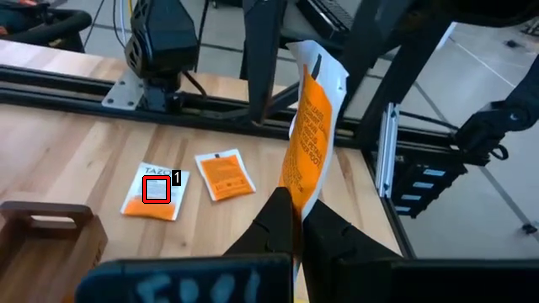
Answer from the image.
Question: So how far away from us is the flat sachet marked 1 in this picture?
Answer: 35.2 centimetres.

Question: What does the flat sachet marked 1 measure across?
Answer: 6.7 centimetres.

